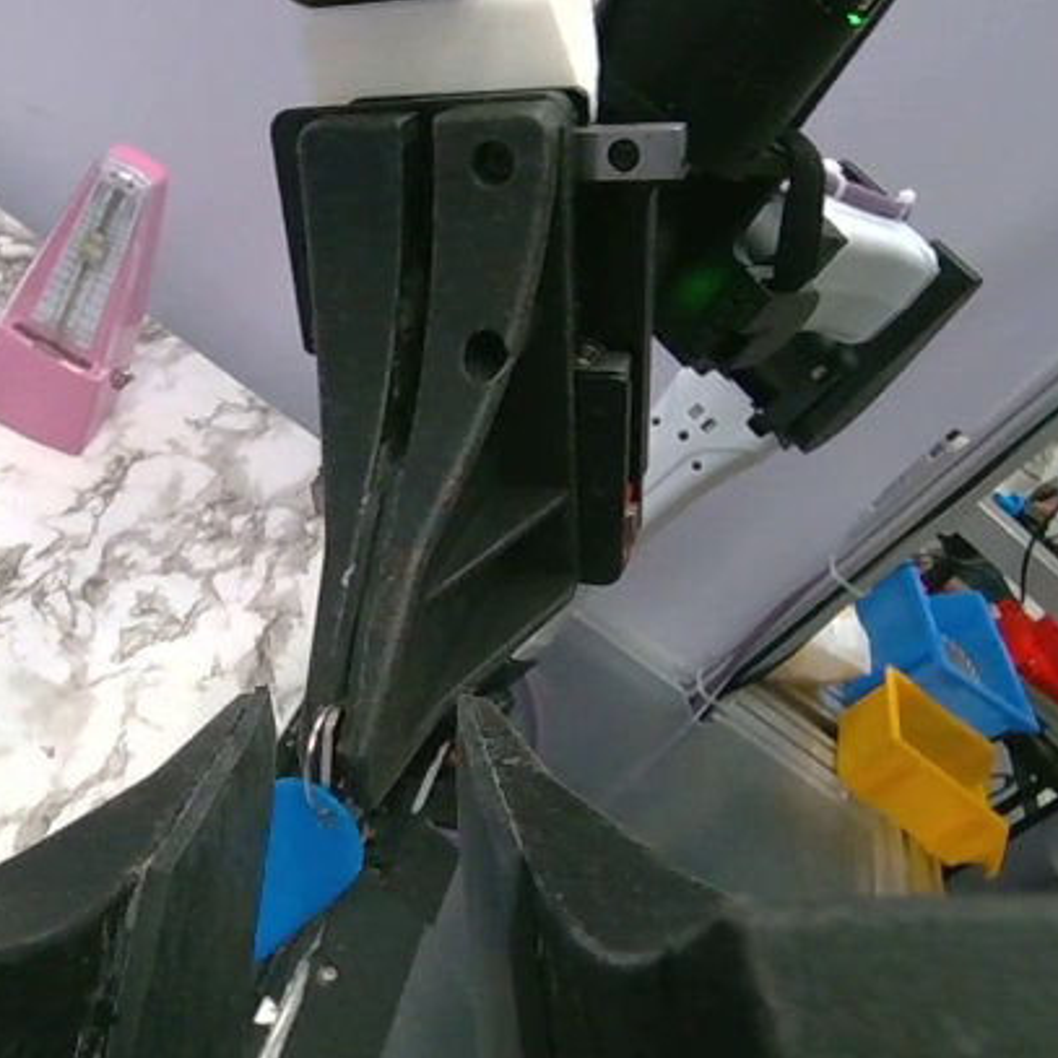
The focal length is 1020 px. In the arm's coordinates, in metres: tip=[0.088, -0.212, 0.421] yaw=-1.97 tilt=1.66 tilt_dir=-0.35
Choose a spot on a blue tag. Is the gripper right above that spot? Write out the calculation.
Blue tag: at (315, 851)
Where the gripper would land: (294, 803)
Offset right in the image ≈ 0.006 m
Offset up in the image ≈ -0.005 m
Image right, in the arm's axes = (cos(yaw), sin(yaw)) = (cos(-1.97), sin(-1.97)) = (-0.389, -0.921)
Image up, in the arm's axes = (-sin(yaw), cos(yaw)) = (0.921, -0.389)
Move = offset right · image right + offset up · image up = 0.006 · (-0.389, -0.921) + (-0.005) · (0.921, -0.389) = (-0.007, -0.004) m
New position = tip + move = (0.088, -0.212) + (-0.007, -0.004) = (0.081, -0.216) m
Distance to move = √((-0.007)² + (-0.004)²) = 0.008 m
Lined up (within 0.02 m)? 0.008 < 0.02, so yes
